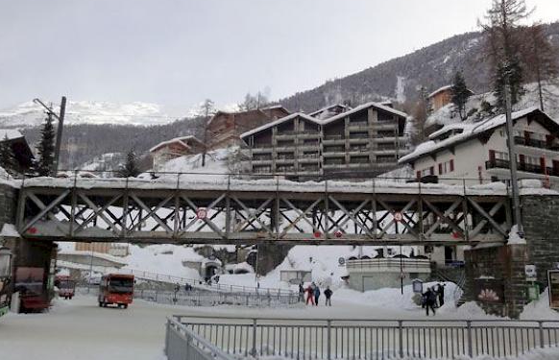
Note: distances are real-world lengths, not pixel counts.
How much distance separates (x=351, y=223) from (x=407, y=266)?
29.2 meters

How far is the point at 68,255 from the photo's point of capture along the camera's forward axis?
69165 millimetres

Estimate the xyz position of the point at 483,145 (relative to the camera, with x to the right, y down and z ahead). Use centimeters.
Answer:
(2213, -374, 5221)

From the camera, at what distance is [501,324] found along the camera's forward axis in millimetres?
23914

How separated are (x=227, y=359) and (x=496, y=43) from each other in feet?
233

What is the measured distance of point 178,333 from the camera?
10.6m

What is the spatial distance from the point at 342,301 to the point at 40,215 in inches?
1295

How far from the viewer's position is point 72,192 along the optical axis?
2596cm

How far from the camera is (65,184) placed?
25.7 meters

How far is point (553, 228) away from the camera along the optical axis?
27308mm

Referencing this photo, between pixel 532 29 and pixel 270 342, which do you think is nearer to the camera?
pixel 270 342

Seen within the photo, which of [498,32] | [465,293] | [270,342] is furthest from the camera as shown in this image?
[498,32]

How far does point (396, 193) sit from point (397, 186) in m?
0.41

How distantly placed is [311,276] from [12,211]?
4667 centimetres

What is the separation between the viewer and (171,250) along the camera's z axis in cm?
7709

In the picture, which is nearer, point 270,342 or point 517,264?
point 270,342

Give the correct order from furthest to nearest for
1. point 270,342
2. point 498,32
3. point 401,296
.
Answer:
point 498,32, point 401,296, point 270,342

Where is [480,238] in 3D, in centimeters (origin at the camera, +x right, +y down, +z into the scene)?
(1150, 335, 2744)

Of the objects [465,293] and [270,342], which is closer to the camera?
[270,342]

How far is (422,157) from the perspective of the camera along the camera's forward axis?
6193cm

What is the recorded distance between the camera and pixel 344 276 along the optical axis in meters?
60.7

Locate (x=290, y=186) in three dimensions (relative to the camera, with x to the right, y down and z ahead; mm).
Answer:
(605, 375, 26375)

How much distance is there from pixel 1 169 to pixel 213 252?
5146cm
